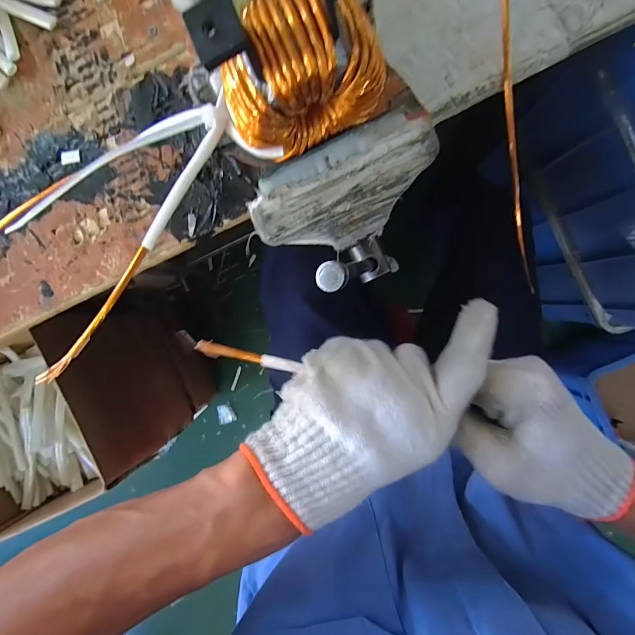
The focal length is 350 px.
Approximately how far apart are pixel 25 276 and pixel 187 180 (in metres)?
0.27

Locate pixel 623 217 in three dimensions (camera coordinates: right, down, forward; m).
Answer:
(0.578, -0.188, 0.655)

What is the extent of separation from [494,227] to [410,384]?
0.46 meters

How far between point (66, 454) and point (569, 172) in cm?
119.5

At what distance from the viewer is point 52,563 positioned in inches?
7.28

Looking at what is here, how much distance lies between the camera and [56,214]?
32.7cm

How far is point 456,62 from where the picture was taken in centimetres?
29.5

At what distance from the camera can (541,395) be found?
20.2 centimetres

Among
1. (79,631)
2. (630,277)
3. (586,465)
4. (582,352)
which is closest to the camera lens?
(79,631)

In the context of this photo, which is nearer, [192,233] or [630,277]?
[192,233]

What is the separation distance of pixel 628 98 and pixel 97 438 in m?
1.00

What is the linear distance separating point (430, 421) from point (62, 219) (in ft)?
1.20

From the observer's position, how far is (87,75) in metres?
0.32

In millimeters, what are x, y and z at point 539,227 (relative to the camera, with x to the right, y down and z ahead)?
(576, -234, 899)

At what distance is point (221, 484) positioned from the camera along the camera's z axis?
0.623 ft

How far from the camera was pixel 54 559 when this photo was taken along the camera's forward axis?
18.7 centimetres

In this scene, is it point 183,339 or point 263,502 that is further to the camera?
point 183,339

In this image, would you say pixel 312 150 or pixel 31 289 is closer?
pixel 312 150

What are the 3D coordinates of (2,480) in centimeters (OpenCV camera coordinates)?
(-62.1, 32.2, 68.2)

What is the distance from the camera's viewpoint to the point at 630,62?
513mm

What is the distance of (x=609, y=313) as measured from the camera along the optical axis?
0.82 m

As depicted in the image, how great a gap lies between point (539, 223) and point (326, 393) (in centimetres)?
94.1

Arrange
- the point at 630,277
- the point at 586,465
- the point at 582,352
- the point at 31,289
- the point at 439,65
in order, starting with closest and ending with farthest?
the point at 586,465 < the point at 439,65 < the point at 31,289 < the point at 630,277 < the point at 582,352
